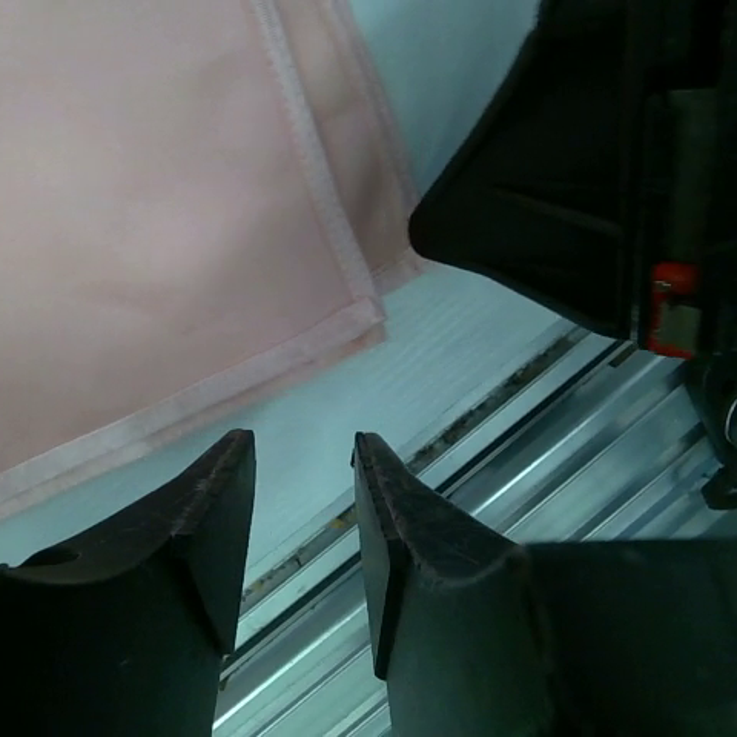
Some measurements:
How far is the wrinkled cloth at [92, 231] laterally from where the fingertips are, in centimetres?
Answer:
Just about 5.8 centimetres left.
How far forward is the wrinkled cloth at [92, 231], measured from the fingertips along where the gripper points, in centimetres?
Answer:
About 5.3 centimetres, forward only.
